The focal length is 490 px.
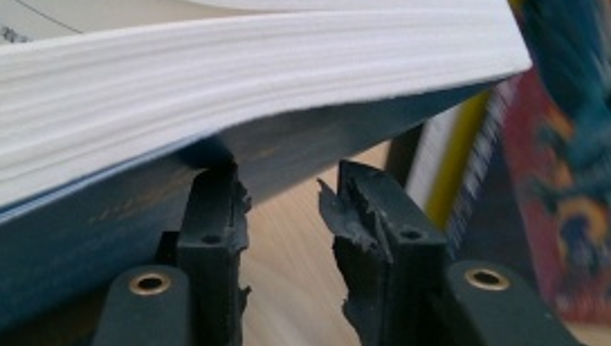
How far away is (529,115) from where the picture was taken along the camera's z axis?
22.9cm

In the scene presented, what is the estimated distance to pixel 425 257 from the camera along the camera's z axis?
0.08 m

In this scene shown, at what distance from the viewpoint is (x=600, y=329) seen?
11.86 inches

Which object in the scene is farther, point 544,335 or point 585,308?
point 585,308

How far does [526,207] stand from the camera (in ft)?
0.85

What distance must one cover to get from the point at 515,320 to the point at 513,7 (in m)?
0.18

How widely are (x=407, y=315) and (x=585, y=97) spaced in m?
0.19

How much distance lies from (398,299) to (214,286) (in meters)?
0.03

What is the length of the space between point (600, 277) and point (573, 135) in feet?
0.32

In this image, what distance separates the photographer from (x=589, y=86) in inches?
9.01

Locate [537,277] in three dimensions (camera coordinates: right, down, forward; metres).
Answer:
(0.125, 0.057, 0.284)

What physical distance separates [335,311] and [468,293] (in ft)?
0.73

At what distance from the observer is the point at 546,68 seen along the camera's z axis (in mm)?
218

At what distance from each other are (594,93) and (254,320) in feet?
0.65

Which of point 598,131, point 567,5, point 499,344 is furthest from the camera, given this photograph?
point 598,131

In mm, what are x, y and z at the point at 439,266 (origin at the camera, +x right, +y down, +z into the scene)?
(20, 14, 79)

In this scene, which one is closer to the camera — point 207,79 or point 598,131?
point 207,79

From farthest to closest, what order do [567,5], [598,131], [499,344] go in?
[598,131] > [567,5] > [499,344]

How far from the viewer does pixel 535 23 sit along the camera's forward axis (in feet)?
0.69

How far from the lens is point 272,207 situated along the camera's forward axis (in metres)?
0.35

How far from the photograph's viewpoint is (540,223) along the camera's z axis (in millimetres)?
265

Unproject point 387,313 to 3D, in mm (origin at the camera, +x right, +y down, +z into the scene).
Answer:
(13, 22, 81)

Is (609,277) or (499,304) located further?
(609,277)
